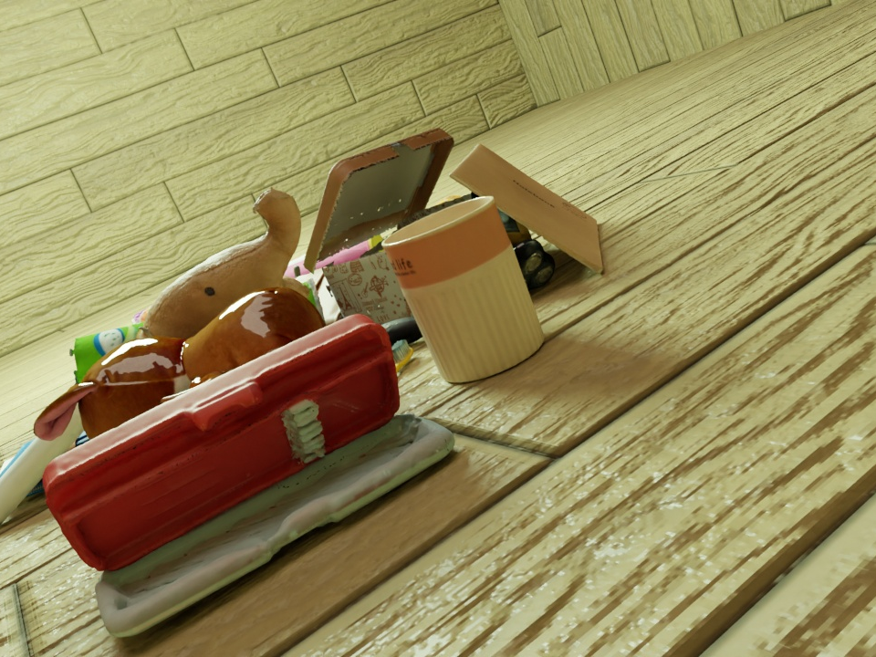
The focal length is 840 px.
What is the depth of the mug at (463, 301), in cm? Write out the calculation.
Edges: (435, 212), (499, 372)
Physical size across the view ~ 12.2 cm
Apparent size = sqrt((499 - 435)**2 + (372 - 212)**2) = 172 px
Depth = focal length * physical size / apparent size = 840 * 12.2 / 172 = 59.6 cm
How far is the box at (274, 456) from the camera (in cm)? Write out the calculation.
Edges: (75, 552), (397, 381)
Physical size across the view ~ 19.4 cm
Apparent size = sqrt((397 - 75)**2 + (552 - 381)**2) = 365 px
Depth = focal length * physical size / apparent size = 840 * 19.4 / 365 = 44.6 cm
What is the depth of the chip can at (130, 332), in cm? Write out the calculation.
Edges: (72, 358), (315, 282)
Physical size across the view ~ 24.4 cm
Apparent size = sqrt((315 - 72)**2 + (358 - 282)**2) = 255 px
Depth = focal length * physical size / apparent size = 840 * 24.4 / 255 = 80.4 cm
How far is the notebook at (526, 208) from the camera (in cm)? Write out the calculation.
Edges: (457, 167), (603, 264)
Physical size across the view ~ 16.1 cm
Apparent size = sqrt((603 - 457)**2 + (264 - 167)**2) = 175 px
Depth = focal length * physical size / apparent size = 840 * 16.1 / 175 = 77.3 cm
